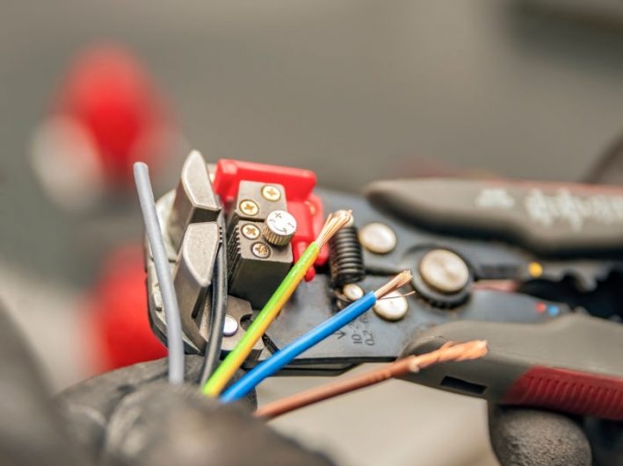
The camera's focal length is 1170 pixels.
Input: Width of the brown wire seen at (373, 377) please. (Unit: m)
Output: 0.003
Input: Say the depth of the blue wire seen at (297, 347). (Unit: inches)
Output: 10.6
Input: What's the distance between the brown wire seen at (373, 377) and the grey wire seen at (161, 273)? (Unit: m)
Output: 0.053
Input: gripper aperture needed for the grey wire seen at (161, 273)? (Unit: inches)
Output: 0.1
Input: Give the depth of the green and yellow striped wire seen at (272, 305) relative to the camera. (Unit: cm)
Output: 27.3
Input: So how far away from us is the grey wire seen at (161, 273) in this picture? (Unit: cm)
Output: 26.3
